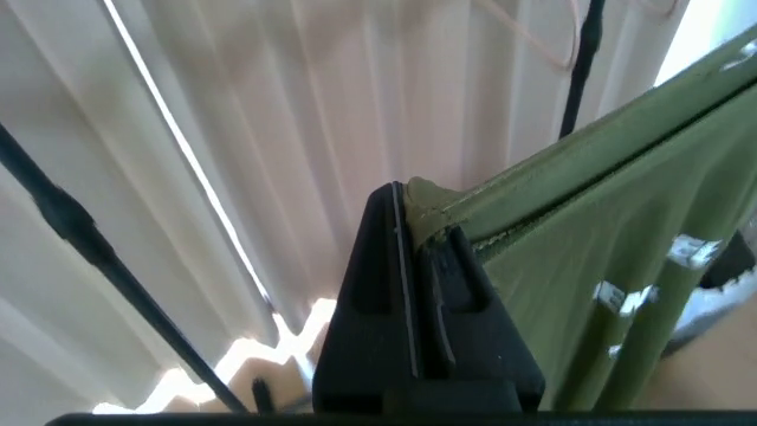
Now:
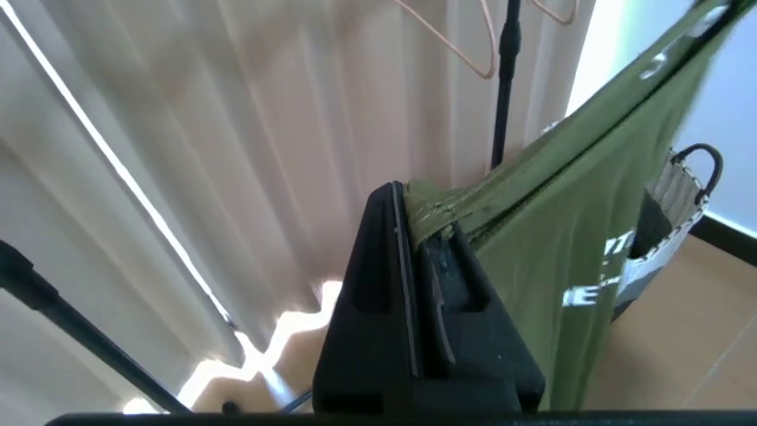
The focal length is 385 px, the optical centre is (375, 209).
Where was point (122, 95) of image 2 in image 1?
[190, 71]
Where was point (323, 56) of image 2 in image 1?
[385, 45]
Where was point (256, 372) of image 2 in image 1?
[289, 356]
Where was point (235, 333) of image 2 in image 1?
[273, 314]
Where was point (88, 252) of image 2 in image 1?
[145, 220]
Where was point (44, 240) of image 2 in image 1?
[109, 204]
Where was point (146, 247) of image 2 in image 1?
[197, 221]
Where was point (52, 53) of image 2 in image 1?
[132, 27]
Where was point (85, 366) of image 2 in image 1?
[134, 327]
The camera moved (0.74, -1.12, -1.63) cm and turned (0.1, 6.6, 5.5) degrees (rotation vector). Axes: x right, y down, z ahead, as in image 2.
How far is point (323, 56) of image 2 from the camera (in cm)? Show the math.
Same point in image 1: (385, 45)
Lens distortion: small
Corrected for the turn = (385, 45) rotated by (-0.1, -6.6, -5.5) degrees = (325, 47)
Shift in y = 47 − 56 = -9 px, too small to triangulate
Depth by eye ≈ 76.7 cm
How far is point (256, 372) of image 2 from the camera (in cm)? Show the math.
Same point in image 1: (289, 356)
Lens distortion: small
Corrected for the turn = (289, 356) rotated by (-0.1, -6.6, -5.5) degrees = (256, 371)
Shift in y = 371 − 372 = -1 px, too small to triangulate
Depth by eye ≈ 107.2 cm
